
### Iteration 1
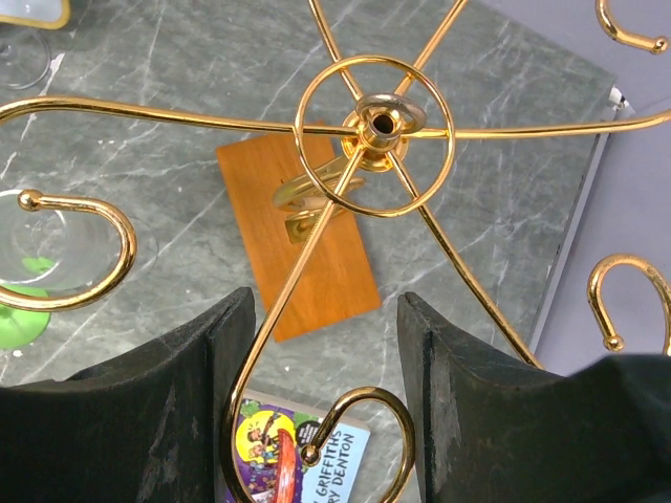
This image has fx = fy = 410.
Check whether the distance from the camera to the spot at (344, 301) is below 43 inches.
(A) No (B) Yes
(B)
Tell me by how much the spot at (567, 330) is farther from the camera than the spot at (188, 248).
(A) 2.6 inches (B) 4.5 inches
(A)

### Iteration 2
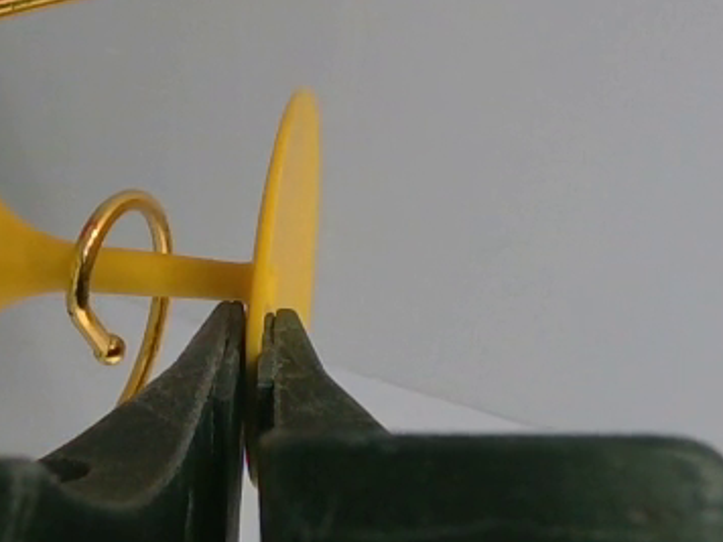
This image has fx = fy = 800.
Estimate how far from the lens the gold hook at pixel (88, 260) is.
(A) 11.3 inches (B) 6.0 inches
(B)
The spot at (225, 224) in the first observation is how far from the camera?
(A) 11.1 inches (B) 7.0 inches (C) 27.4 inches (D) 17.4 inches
(D)
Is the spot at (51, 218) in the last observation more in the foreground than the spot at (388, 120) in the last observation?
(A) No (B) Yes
(A)
